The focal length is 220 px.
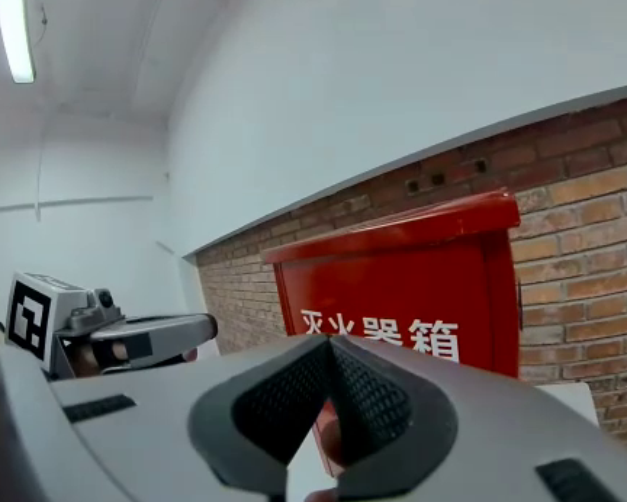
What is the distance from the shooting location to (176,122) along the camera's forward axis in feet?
6.155

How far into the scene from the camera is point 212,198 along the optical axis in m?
1.284

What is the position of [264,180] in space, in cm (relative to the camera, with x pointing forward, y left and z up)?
(86.0, 20.3, 28.4)

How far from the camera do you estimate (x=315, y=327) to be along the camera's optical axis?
0.313 meters

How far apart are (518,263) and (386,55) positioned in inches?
25.05

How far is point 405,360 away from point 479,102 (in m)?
0.504

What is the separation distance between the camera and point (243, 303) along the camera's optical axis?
59.42 inches

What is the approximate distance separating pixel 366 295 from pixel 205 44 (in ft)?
7.420

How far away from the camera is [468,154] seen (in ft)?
1.462

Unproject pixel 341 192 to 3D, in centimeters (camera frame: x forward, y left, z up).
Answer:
(76.0, -10.0, 21.0)

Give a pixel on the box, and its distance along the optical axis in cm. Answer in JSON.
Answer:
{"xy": [430, 279], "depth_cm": 17.6}

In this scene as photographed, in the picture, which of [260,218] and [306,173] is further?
[260,218]

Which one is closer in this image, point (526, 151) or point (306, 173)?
point (526, 151)

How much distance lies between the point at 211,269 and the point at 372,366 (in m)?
2.033

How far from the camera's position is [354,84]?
498 millimetres

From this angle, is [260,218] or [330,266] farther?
[260,218]

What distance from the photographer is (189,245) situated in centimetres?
180.4

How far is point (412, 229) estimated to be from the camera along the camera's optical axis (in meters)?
0.170
